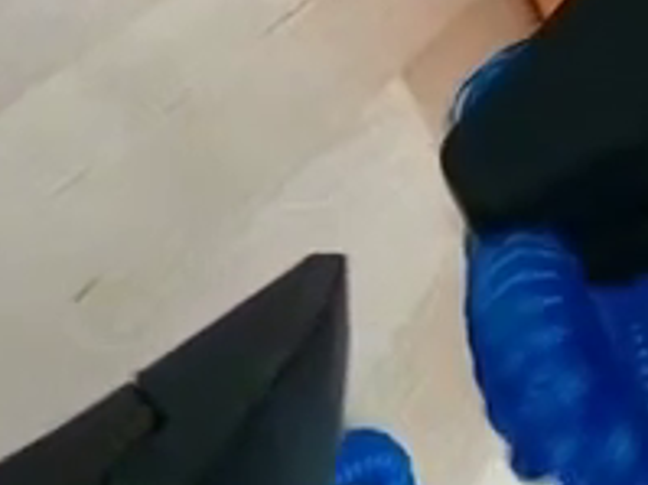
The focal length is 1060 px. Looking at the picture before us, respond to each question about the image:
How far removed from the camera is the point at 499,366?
88 mm

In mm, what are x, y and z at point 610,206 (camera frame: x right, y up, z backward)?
(27, 3, -97)

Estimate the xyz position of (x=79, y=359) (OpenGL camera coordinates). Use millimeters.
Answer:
(-42, -20, -189)

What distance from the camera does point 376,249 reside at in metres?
0.249

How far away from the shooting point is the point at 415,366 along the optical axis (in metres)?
0.257

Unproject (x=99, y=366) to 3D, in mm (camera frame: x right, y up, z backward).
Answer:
(-39, -21, -192)

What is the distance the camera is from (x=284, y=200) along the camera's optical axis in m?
0.228

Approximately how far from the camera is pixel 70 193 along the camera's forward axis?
0.622 feet

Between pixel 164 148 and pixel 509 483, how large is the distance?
5.38 inches

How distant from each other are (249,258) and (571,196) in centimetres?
13.0

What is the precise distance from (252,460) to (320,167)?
17.4 cm

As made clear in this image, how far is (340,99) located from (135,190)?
0.063m

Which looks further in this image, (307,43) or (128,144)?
(307,43)

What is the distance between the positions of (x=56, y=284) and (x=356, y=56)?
9.7 centimetres

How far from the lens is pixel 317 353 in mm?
85

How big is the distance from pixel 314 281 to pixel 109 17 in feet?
0.390

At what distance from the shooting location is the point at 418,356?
0.257m

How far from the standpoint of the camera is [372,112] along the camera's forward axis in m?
0.252

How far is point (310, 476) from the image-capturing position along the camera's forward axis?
0.284 feet
